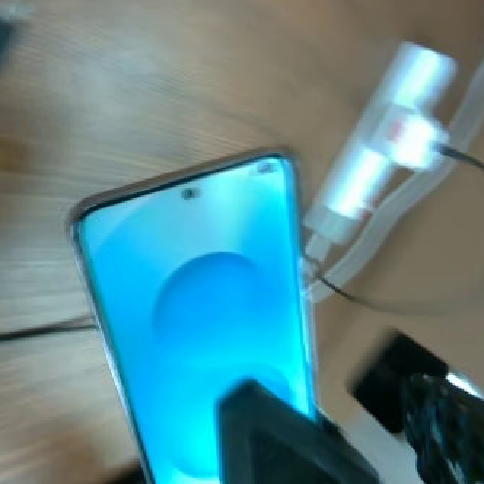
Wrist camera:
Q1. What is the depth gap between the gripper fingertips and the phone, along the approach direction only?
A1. About 5.8 centimeters along the axis.

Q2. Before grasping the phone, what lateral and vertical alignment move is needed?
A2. Go 0.2 centimeters left and 0.6 centimeters up.

